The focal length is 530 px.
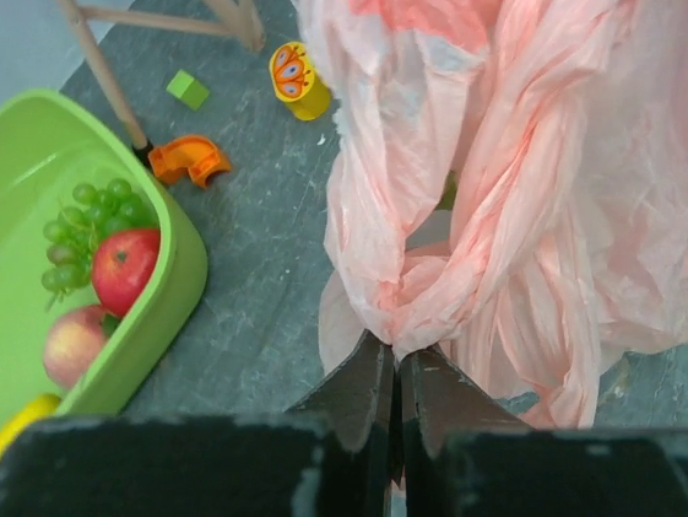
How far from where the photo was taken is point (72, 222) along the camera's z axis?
0.45 meters

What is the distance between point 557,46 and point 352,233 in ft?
0.20

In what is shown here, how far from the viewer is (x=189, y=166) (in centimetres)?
50.8

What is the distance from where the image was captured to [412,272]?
113mm

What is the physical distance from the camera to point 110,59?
631 mm

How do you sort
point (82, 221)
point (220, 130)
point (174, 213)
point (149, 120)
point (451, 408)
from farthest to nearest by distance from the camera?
point (149, 120) → point (220, 130) → point (82, 221) → point (174, 213) → point (451, 408)

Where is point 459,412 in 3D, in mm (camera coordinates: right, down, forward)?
(17, 23, 79)

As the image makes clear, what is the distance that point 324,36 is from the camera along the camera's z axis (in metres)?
0.13

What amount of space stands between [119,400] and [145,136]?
24.1 cm

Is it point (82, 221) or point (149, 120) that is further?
point (149, 120)

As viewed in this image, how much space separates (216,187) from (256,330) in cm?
14.7

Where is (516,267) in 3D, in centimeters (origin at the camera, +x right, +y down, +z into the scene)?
(4.0, 0.2, 11.8)

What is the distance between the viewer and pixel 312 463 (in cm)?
3.4

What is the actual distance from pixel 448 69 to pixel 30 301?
0.55 m

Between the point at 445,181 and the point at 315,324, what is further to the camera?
the point at 315,324

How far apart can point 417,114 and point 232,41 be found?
1.613ft

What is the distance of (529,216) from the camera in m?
0.11

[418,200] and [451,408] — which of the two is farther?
[418,200]

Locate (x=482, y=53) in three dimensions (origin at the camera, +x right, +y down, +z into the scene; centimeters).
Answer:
(3.1, -4.6, 11.7)

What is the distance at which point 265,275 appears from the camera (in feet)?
1.48

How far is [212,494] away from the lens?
32mm

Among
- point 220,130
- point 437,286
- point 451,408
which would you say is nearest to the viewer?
point 451,408

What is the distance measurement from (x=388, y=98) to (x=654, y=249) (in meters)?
0.11
